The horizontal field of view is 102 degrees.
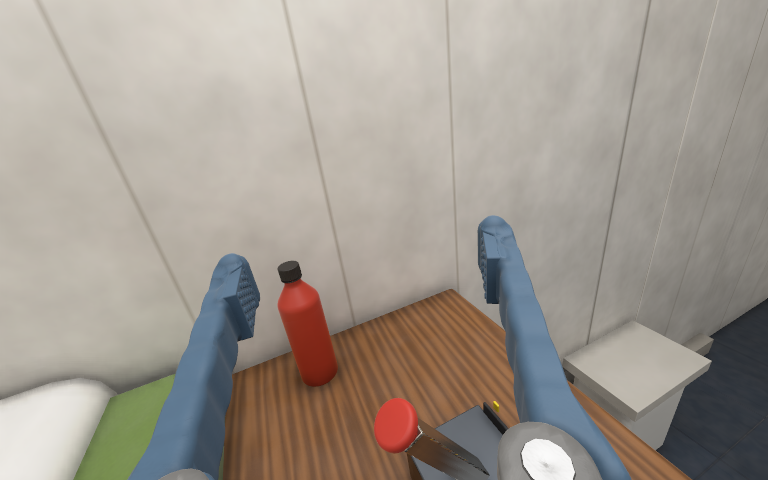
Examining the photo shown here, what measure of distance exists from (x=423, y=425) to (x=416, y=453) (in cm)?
2.0

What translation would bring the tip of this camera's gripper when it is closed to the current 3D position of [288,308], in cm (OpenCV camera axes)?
(-12.4, 8.5, 26.2)

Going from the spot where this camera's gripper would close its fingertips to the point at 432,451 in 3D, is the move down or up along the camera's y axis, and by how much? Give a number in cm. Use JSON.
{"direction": "down", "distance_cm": 15.6}

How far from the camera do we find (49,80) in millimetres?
342

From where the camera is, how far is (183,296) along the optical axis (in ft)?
1.557

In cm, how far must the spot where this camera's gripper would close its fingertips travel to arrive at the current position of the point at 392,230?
41.0

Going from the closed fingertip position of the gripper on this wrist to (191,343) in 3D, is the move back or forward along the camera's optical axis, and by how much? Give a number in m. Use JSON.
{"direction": "back", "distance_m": 0.063}

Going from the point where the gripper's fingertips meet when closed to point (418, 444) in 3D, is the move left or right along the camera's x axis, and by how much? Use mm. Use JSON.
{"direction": "right", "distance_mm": 36}

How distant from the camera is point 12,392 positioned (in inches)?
16.82

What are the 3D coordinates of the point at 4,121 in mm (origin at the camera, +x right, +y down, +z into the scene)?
(-413, -129, 339)

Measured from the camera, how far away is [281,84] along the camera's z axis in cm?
43.2

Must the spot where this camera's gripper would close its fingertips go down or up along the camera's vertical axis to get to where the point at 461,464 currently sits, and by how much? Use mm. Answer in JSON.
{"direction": "down", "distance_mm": 184}

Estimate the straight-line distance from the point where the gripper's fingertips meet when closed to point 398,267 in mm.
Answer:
447

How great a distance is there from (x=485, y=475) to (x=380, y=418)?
0.144 m

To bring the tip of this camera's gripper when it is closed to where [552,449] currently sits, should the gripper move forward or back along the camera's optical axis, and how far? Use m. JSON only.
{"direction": "back", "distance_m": 0.114}

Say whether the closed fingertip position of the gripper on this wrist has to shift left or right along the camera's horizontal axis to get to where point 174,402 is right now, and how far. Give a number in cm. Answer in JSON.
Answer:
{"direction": "left", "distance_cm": 4.9}

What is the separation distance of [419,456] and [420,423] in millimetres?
23

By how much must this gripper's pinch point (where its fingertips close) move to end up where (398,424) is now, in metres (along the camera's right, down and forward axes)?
(0.021, 0.122, 0.048)

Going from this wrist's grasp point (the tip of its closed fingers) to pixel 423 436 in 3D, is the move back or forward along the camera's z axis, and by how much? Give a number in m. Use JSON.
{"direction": "forward", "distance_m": 0.058}

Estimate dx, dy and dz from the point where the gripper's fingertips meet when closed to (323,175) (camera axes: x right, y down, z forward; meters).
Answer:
(-0.086, -0.114, 0.322)
